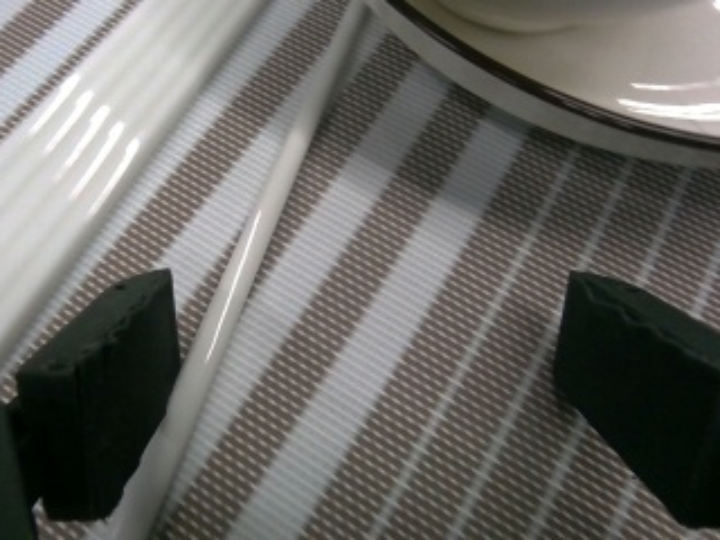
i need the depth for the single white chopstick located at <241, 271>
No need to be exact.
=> about 4 in
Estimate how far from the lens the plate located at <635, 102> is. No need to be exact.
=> about 5 in
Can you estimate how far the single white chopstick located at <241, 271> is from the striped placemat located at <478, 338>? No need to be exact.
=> about 2 in
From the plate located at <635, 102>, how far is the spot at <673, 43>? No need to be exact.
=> about 1 in
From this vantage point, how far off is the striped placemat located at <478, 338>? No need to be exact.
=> about 4 in
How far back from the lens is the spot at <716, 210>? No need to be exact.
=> about 5 in
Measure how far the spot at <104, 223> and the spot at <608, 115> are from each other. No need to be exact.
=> about 4 in
